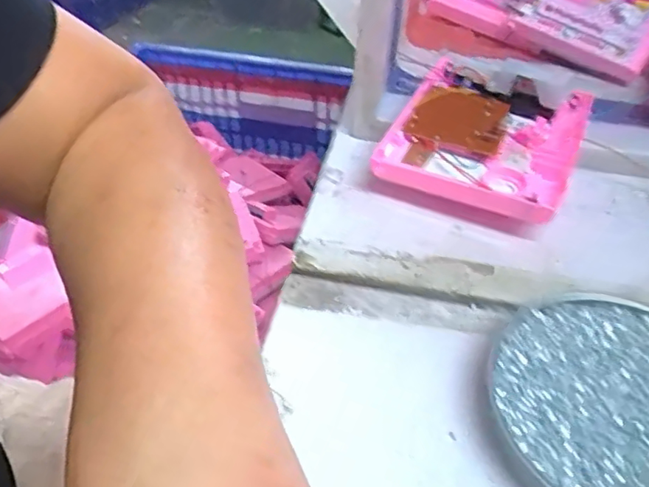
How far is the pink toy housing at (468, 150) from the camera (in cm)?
44.0
